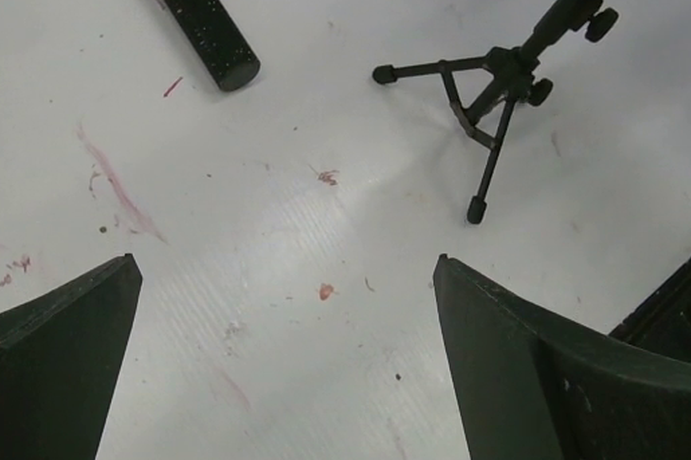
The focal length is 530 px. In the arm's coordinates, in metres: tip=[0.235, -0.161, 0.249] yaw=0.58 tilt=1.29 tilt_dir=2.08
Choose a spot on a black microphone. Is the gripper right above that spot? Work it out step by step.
Black microphone: at (199, 11)
Going straight down, the gripper lands at: (224, 366)
Offset right in the picture ≈ -0.038 m
Offset up in the picture ≈ 0.264 m
Picture right, in the arm's axes = (cos(yaw), sin(yaw)) = (cos(0.58), sin(0.58)) = (0.836, 0.548)
Picture up, in the arm's axes = (-sin(yaw), cos(yaw)) = (-0.548, 0.836)
Move = offset right × picture right + offset up × picture up = -0.038 × (0.836, 0.548) + 0.264 × (-0.548, 0.836) = (-0.176, 0.200) m
Target = tip + move = (0.235, -0.161) + (-0.176, 0.200) = (0.059, 0.039) m
Length of the move = √((-0.176)² + 0.200²) = 0.266 m
Lined up (within 0.02 m)? 0.266 ≥ 0.02, so no
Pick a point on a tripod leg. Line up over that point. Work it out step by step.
Tripod leg: at (479, 203)
Going straight down, the gripper lands at: (224, 366)
Offset right in the picture ≈ 0.197 m
Offset up in the picture ≈ 0.129 m
Picture right, in the arm's axes = (cos(yaw), sin(yaw)) = (cos(0.58), sin(0.58)) = (0.836, 0.548)
Picture up, in the arm's axes = (-sin(yaw), cos(yaw)) = (-0.548, 0.836)
Move = offset right × picture right + offset up × picture up = 0.197 × (0.836, 0.548) + 0.129 × (-0.548, 0.836) = (0.094, 0.216) m
Target = tip + move = (0.235, -0.161) + (0.094, 0.216) = (0.329, 0.055) m
Length of the move = √(0.094² + 0.216²) = 0.236 m
Lined up to begin with (within 0.02 m)? 0.236 ≥ 0.02, so no
